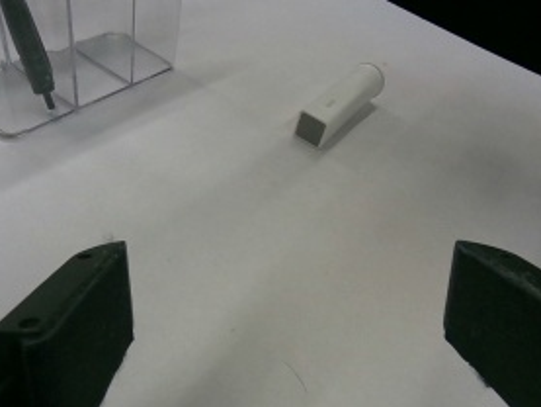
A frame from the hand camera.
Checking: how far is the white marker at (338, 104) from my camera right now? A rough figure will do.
26 centimetres
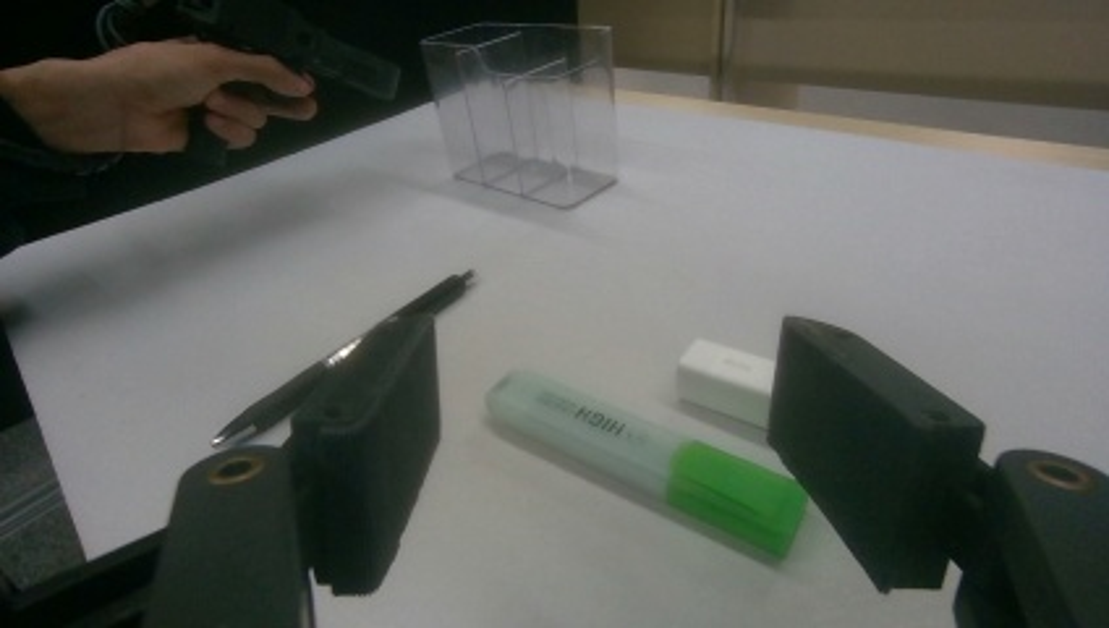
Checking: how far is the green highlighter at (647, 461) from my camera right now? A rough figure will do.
19 centimetres
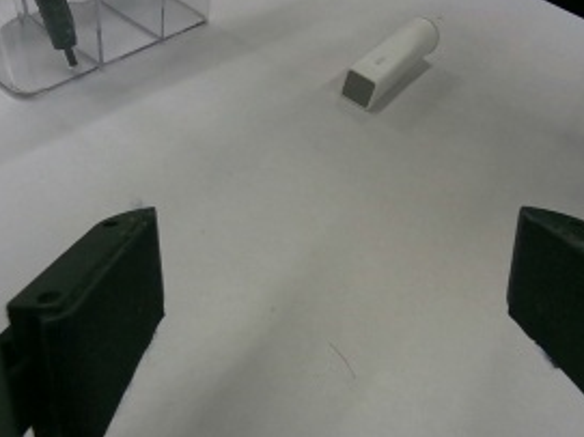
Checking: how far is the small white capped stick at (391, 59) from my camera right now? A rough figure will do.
26 centimetres
